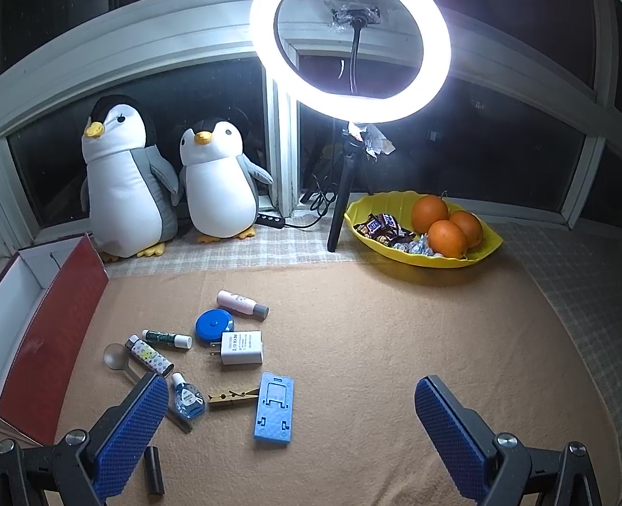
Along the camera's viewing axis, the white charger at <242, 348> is 12 inches out.
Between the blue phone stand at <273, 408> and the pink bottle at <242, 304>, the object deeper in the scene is the pink bottle.
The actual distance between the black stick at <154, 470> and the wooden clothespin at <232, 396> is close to 5 inches.
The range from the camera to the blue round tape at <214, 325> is 14 inches.
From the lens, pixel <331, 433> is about 10 inches away.
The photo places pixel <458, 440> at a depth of 3 inches.
